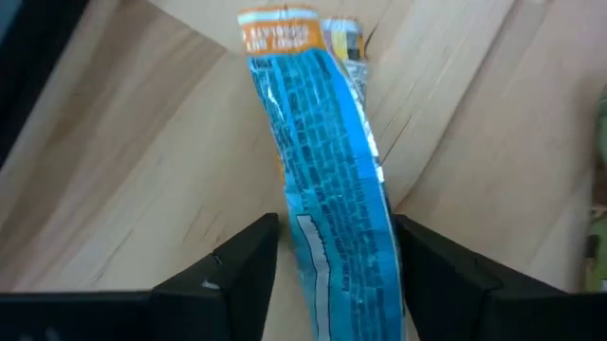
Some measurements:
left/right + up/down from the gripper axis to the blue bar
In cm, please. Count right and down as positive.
[-0.4, -2.3]
